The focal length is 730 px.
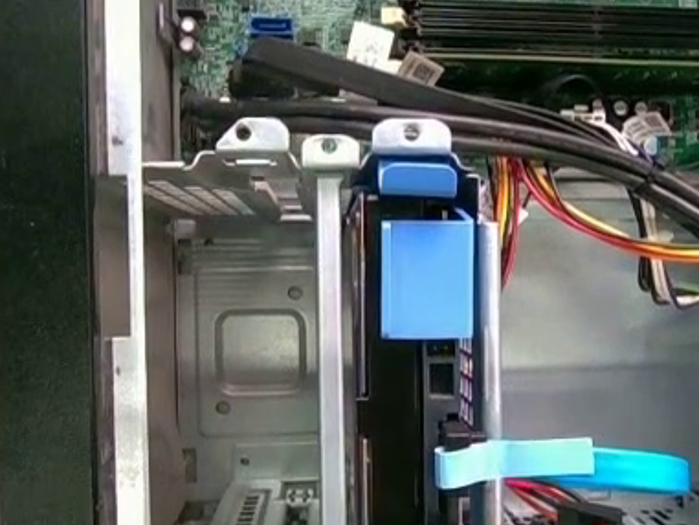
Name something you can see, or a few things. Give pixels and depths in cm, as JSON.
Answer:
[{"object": "disk", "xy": [408, 391], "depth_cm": 16.4}]

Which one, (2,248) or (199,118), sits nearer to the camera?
(2,248)

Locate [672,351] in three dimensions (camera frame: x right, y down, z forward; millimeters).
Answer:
(149, 41, 322)

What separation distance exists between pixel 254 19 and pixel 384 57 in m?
0.082

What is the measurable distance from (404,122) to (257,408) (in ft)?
0.607

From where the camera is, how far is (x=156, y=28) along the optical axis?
0.279m

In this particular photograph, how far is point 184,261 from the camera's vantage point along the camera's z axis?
31.2 cm

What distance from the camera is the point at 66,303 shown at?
0.463ft

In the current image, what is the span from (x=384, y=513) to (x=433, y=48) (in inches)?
7.77

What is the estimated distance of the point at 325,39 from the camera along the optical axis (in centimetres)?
30.3

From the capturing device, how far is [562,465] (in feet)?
0.498

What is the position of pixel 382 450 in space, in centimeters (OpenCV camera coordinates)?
(0.8, 4.3, 16.3)

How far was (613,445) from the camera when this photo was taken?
0.318m

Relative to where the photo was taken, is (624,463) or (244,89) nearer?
(624,463)

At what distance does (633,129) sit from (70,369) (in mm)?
239

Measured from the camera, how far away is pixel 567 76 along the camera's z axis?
273mm

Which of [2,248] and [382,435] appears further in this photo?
[382,435]

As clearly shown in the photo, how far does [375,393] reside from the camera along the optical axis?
164 millimetres
